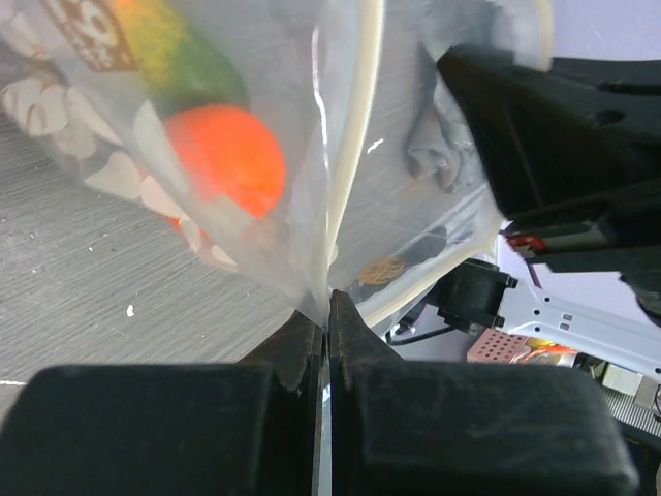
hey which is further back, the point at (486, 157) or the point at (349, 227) point at (349, 227)
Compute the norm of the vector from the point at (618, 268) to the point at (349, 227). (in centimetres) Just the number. 33.9
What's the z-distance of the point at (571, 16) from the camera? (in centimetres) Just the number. 55.9
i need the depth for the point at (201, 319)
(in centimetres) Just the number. 35.4
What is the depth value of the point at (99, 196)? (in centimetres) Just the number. 27.1
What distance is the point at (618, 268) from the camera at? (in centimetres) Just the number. 14.4
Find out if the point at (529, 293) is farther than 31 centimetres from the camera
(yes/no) yes
